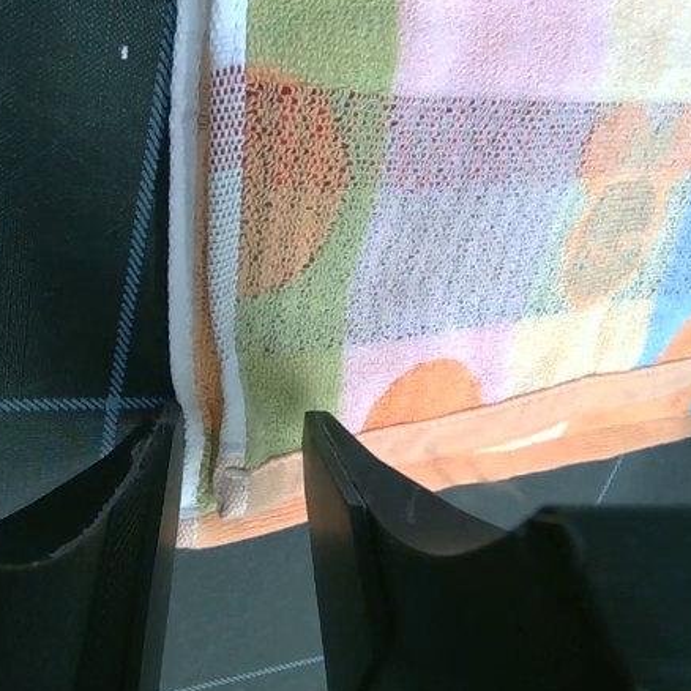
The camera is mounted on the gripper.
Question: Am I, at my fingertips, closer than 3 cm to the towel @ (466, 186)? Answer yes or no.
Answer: no

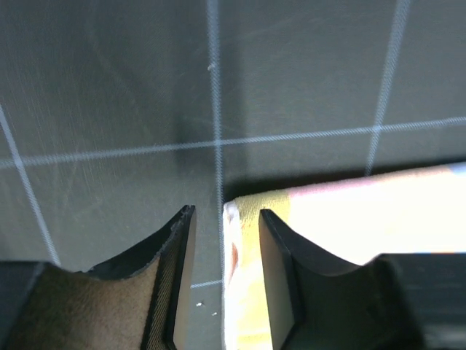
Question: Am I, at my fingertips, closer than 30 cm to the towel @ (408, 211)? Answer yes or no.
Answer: yes

